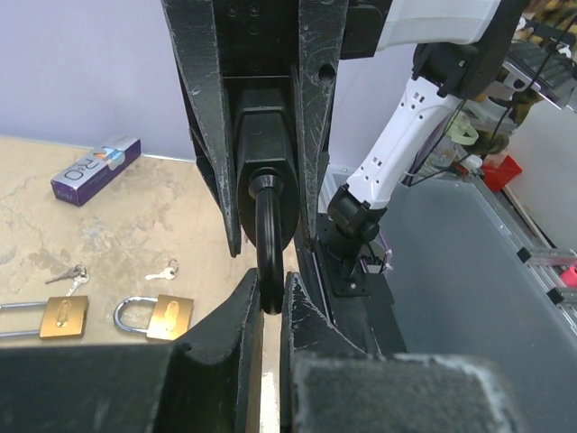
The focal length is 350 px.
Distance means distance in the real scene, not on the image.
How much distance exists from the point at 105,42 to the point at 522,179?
301.1cm

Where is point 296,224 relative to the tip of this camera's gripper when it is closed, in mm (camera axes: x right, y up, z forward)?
(9, 22, 9)

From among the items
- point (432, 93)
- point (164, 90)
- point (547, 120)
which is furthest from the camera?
point (547, 120)

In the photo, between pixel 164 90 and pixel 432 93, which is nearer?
pixel 432 93

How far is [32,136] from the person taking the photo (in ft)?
2.381

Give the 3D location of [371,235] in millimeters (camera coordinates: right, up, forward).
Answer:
(130, -28, 589)

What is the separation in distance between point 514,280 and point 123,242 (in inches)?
30.88

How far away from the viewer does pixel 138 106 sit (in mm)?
713

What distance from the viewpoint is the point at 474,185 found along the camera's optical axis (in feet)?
3.332

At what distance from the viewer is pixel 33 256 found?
1.661ft

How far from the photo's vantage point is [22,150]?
0.653 metres

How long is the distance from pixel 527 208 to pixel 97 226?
9.724 feet

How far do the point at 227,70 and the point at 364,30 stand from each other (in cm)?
14.7

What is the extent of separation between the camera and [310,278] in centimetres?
62.0

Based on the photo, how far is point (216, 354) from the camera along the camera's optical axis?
0.063 metres

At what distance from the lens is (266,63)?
0.578ft

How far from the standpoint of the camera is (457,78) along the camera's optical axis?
1.397 feet

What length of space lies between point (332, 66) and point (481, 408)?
0.153 metres

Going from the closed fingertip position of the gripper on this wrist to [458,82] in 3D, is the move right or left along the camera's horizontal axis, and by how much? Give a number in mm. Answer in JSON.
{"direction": "right", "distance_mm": 210}

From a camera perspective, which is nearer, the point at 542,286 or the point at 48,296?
the point at 48,296

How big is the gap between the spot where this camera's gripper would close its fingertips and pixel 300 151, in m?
0.057

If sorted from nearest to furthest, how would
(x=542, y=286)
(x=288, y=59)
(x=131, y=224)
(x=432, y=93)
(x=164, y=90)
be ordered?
(x=288, y=59) < (x=432, y=93) < (x=131, y=224) < (x=164, y=90) < (x=542, y=286)

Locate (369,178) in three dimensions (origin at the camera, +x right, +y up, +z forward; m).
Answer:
(0.115, 0.063, 0.541)

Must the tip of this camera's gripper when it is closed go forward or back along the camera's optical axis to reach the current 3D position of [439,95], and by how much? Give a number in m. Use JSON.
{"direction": "forward", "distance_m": 0.302}

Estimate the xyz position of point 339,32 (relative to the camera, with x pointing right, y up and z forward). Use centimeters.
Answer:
(2.0, 8.2, 15.3)

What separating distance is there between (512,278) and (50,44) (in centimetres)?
101.7
